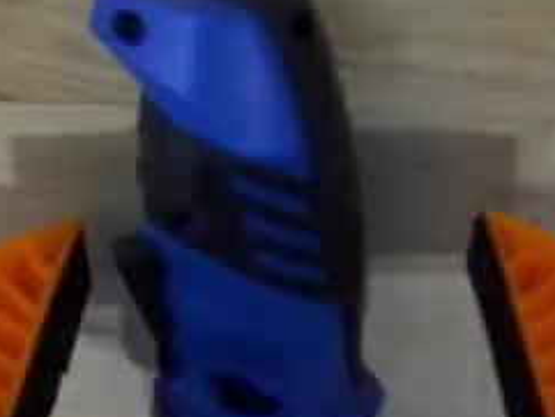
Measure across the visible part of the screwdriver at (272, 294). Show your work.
Actual size ≈ 5.0 cm
Edge pixels: (138, 309), (362, 285)
Size in pixels = √((362 - 138)² + (309 - 285)²) = 225 px
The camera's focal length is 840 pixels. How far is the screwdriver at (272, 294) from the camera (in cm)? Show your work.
Depth = focal length · actual size / size in pixels = 840 · 5.0 / 225 = 18.7 cm
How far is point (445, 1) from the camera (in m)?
0.192
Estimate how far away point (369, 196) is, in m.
0.212
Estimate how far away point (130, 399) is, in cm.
23.3
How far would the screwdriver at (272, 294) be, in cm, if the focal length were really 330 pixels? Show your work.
Depth = focal length · actual size / size in pixels = 330 · 5.0 / 225 = 7.3 cm
